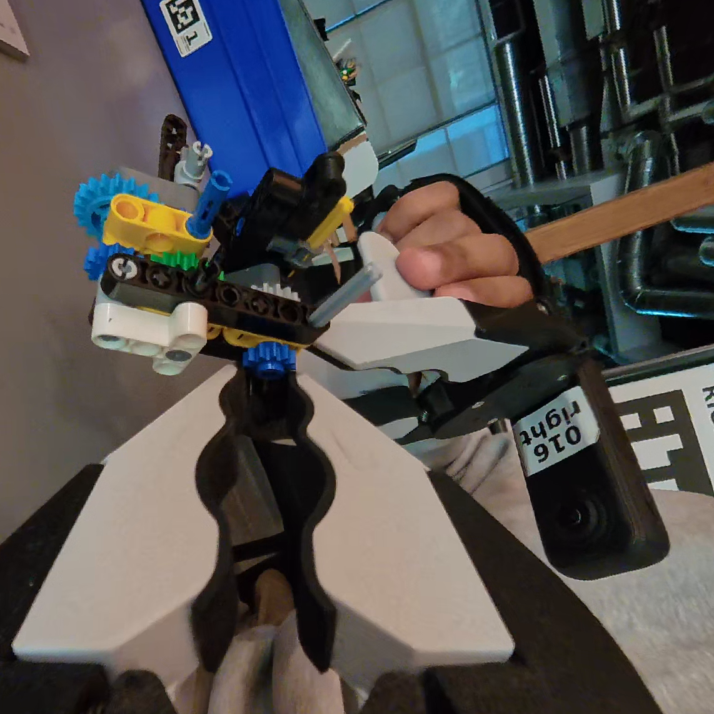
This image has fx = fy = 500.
As for the surface at (262, 352) and the surface at (556, 543), the farther away is the surface at (556, 543).
Judging by eye, the surface at (234, 263) is 134mm from the camera.
The distance from the camera to the surface at (67, 330) comes out to 174mm.
For the surface at (411, 558) versus the surface at (277, 492), the deeper object is the surface at (277, 492).
The distance from the camera to the surface at (263, 269) comes out to 133mm.
